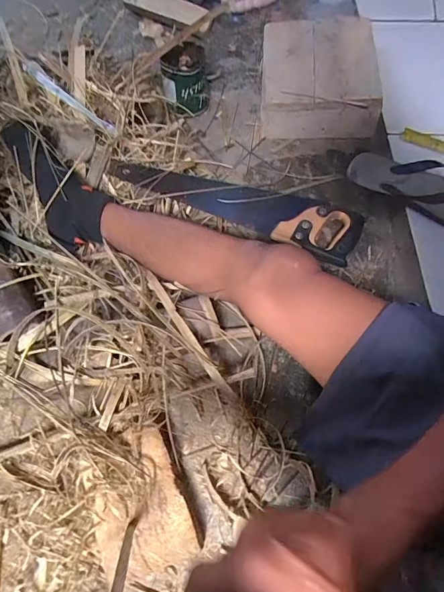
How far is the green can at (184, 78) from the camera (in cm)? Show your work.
Opposite edges: (184, 42), (195, 115)
Physical size ≈ 16.4 cm
Apparent size = √((195 - 184)² + (115 - 42)²) = 74 px
Focal length ≈ 380 px
Distance from the camera = focal length · physical size / apparent size = 380 · 16.4 / 74 = 84.2 cm
